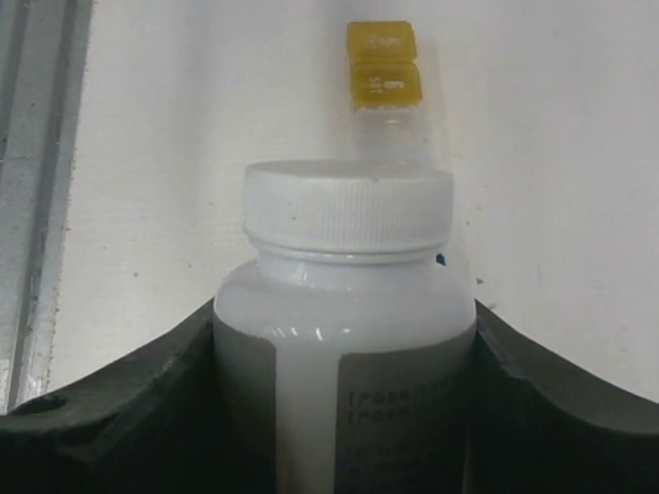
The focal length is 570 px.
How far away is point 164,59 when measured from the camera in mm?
351

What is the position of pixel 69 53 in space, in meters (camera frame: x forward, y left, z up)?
(0.353, 0.161, 0.120)

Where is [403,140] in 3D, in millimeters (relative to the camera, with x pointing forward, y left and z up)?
(343, -45, 65)

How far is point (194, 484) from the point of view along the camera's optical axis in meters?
0.10

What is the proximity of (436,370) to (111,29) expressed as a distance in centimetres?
34.2

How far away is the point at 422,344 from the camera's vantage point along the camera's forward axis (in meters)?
0.09

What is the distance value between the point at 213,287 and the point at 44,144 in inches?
5.28

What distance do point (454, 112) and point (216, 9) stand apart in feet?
0.55

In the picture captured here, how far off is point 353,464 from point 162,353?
37 mm

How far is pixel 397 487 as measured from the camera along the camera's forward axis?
9.6cm

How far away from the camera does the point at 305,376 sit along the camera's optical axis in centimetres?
9.0

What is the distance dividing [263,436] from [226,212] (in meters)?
0.24

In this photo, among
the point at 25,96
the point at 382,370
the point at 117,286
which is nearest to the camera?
the point at 382,370

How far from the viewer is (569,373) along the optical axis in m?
0.09

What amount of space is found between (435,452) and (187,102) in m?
0.29

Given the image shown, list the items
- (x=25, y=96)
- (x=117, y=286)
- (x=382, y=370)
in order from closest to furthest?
(x=382, y=370)
(x=117, y=286)
(x=25, y=96)

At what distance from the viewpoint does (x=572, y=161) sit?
34.6 cm

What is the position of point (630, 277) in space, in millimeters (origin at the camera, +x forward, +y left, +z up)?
(326, -177, -18)

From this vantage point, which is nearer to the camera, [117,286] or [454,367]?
[454,367]

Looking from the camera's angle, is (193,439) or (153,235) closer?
(193,439)

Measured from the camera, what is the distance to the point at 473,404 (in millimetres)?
104

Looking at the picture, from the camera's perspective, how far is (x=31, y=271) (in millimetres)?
312

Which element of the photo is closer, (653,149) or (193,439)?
(193,439)
